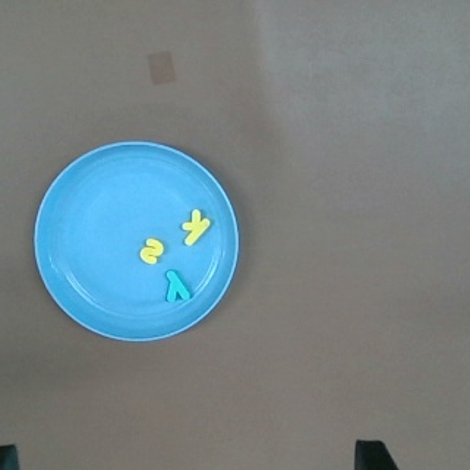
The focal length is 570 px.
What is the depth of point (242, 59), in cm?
55.9
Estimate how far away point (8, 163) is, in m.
0.56
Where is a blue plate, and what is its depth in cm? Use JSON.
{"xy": [90, 248], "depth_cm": 57.2}
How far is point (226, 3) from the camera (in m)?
0.55
